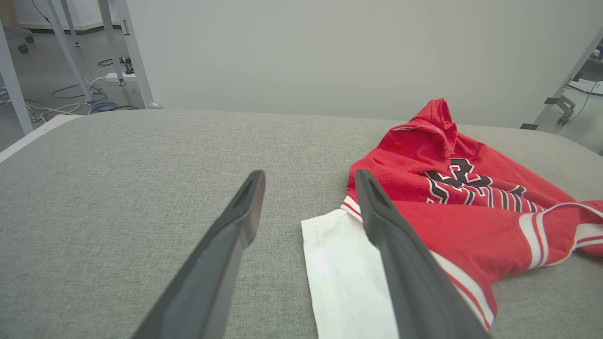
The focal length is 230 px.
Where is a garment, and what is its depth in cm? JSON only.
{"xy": [499, 224], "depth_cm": 19.9}
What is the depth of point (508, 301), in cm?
18.2
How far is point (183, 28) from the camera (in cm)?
53.9
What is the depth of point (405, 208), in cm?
21.3
